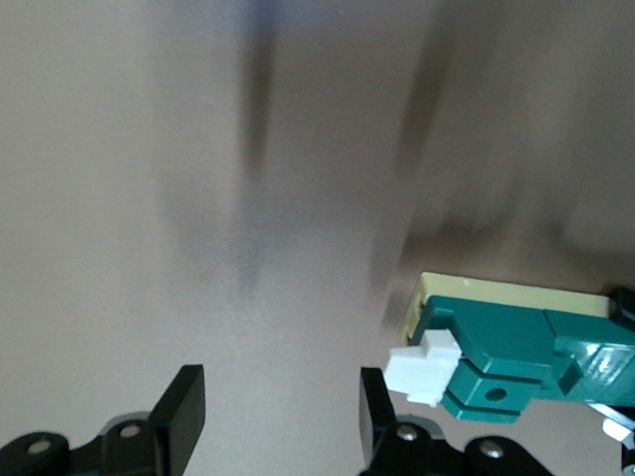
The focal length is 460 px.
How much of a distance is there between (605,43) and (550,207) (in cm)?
6.5

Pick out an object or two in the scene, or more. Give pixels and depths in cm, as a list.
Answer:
- load switch [538, 353]: 18.3 cm

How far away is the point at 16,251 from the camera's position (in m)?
0.205

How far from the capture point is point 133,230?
19.9 cm

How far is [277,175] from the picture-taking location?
0.182 m

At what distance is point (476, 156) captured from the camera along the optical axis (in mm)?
177

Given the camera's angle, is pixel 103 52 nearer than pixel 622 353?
Yes

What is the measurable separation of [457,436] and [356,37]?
242 millimetres

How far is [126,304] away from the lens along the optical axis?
8.78 inches

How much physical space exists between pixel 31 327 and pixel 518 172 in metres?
0.242

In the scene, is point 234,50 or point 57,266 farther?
point 57,266

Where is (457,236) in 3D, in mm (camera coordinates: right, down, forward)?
(61, -1, 199)

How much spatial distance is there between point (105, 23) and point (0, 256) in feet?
0.404

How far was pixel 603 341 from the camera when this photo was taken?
0.194m

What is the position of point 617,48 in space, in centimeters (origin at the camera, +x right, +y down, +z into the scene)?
(10.2, -6.5, 15.4)

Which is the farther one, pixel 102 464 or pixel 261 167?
pixel 261 167

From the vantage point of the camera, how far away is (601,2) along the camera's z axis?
0.145 m

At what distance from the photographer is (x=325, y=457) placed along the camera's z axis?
298 millimetres
